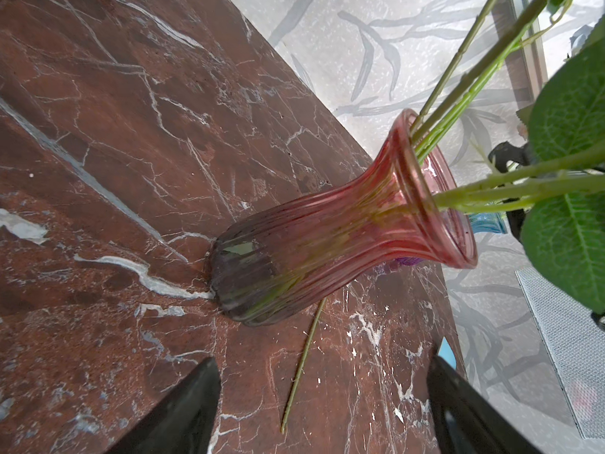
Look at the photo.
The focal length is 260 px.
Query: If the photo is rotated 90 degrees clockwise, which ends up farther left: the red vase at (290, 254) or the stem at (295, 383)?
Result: the stem
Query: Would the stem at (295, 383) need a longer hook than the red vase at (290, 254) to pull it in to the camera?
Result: yes
